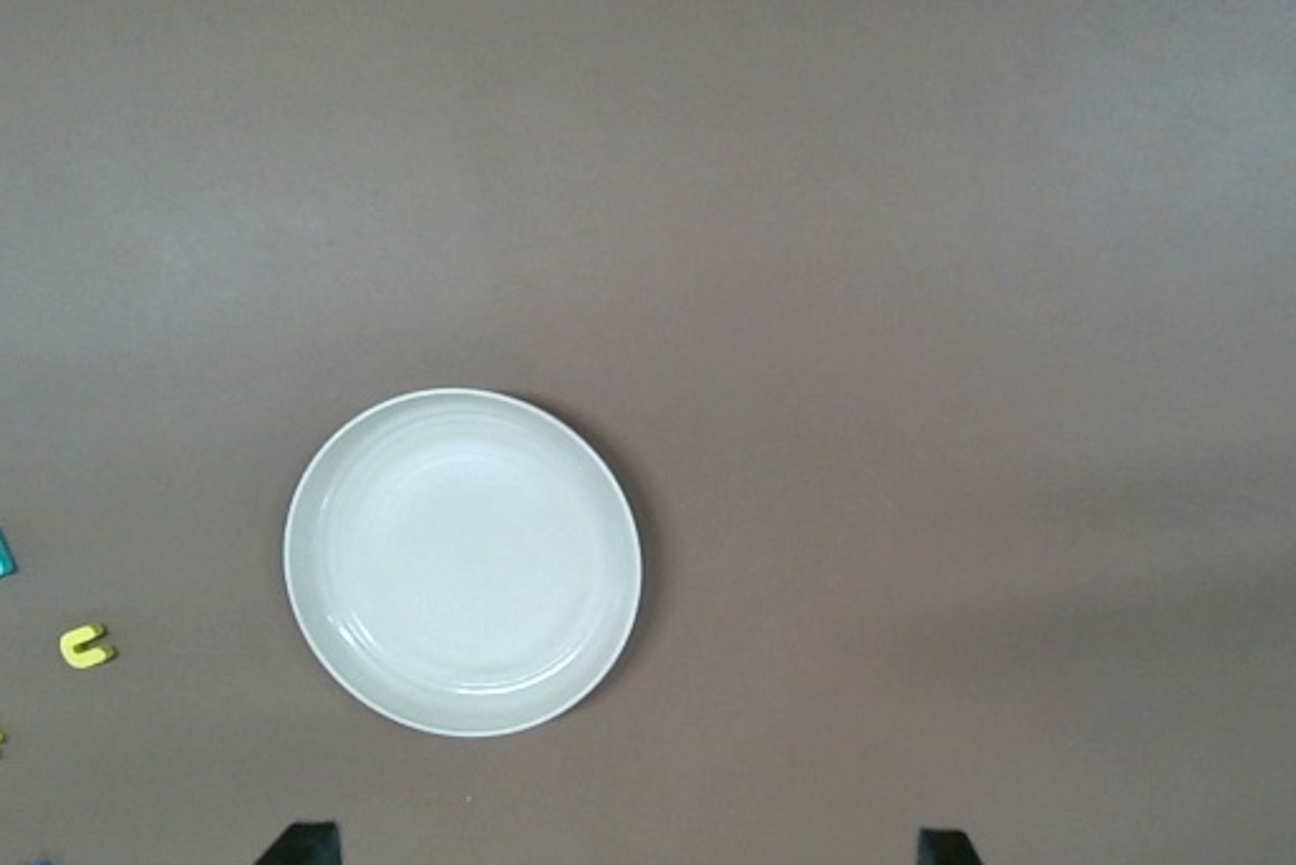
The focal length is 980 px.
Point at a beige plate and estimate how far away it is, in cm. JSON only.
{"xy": [465, 563], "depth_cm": 55.6}
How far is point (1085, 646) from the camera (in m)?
0.561
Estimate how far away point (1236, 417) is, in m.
0.536
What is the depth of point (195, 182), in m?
0.526
